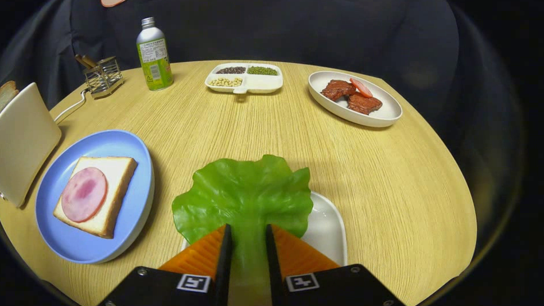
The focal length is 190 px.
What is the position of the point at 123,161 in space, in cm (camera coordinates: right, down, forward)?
(-17.2, 1.2, 16.9)

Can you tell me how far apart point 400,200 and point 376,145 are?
11.4cm

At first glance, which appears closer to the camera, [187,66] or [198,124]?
[198,124]

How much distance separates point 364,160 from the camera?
9.50 inches

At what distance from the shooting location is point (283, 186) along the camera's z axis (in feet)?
0.514

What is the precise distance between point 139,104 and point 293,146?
31.2cm

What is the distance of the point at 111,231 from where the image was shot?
0.378ft

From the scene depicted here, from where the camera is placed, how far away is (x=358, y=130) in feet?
0.983

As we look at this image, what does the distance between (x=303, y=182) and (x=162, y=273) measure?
135 mm

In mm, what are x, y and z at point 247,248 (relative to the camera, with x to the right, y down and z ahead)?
(-15, 79, 118)

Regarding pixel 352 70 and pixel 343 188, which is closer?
pixel 343 188

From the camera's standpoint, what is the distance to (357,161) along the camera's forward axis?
0.782 ft

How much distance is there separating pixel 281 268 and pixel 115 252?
0.138 metres

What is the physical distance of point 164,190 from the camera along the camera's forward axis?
17.3 cm

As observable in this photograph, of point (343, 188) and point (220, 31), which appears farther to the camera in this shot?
point (220, 31)

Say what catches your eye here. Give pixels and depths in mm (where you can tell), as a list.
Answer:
- smooth white tray [327, 224]: 156 mm
- toaster [21, 144]
- table [393, 178]: 220 mm
- bottle [154, 55]: 276 mm
- glossy blue plate [107, 248]

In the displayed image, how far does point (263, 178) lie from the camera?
162mm

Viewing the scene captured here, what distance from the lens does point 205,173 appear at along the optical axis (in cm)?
15.6
